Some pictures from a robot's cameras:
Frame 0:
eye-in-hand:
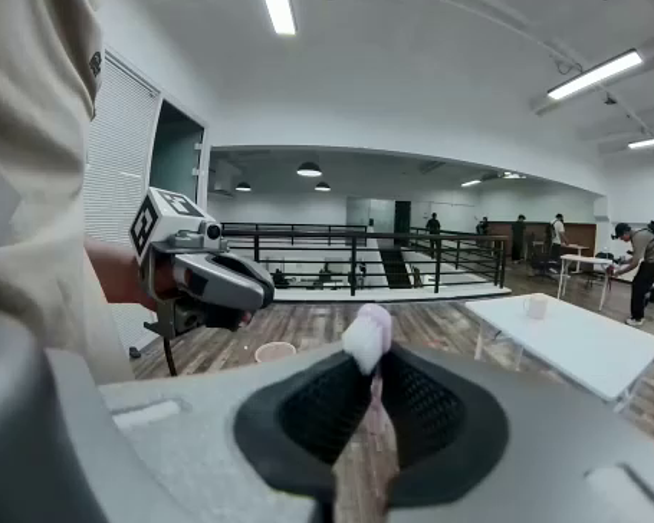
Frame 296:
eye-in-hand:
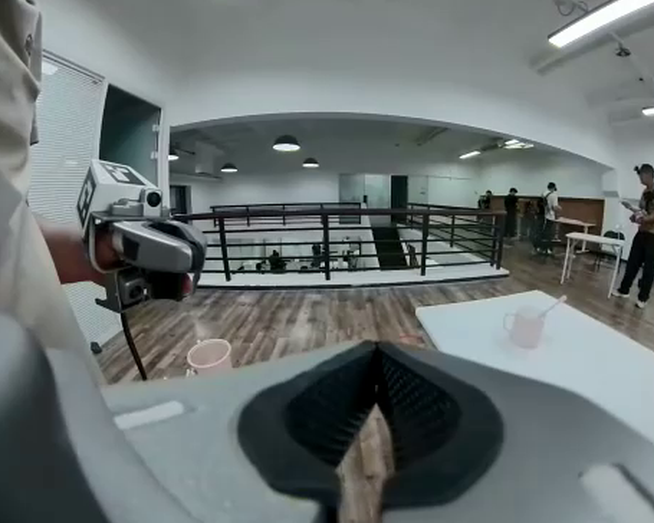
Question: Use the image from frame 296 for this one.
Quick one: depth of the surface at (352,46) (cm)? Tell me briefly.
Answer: 183 centimetres.

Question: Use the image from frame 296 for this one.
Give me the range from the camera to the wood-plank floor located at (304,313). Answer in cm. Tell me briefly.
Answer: 221 centimetres.

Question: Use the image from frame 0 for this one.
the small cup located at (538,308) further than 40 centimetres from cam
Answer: Yep.

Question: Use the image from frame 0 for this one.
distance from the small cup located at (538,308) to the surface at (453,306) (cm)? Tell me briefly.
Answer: My estimate is 222 centimetres.

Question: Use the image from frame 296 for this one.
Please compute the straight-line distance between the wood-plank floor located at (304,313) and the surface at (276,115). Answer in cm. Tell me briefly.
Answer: Estimated: 225 centimetres.

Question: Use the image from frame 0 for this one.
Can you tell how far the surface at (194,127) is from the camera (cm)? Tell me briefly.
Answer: Somewhere near 238 centimetres.

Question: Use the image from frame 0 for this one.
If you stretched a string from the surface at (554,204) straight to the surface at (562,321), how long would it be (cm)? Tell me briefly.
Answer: I'd say 672 centimetres.

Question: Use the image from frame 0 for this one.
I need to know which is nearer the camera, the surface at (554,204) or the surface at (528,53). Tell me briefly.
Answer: Closer: the surface at (528,53)

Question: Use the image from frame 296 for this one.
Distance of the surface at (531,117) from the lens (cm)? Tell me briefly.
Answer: Its depth is about 185 centimetres.

